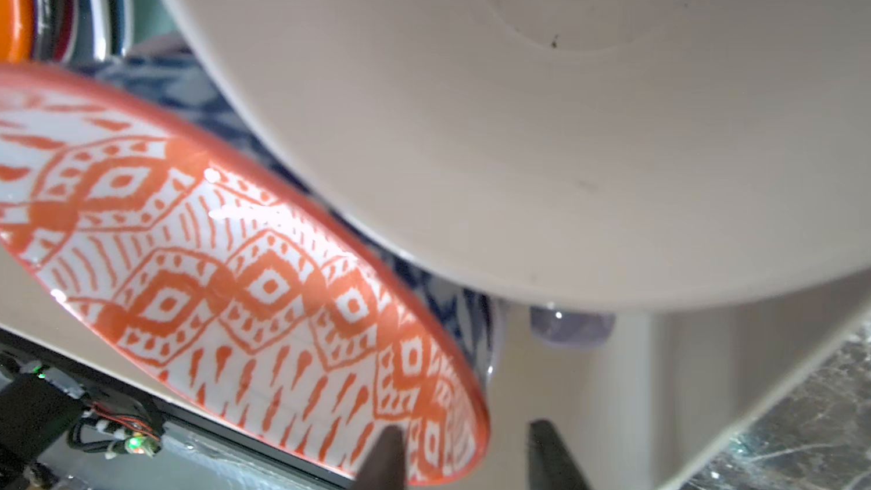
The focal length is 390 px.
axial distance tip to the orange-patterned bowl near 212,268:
0.035 m
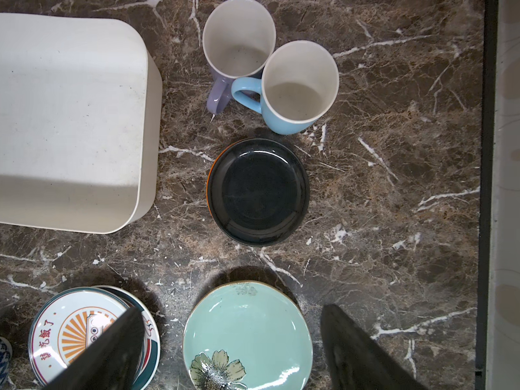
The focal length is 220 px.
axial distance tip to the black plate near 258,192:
0.242 m
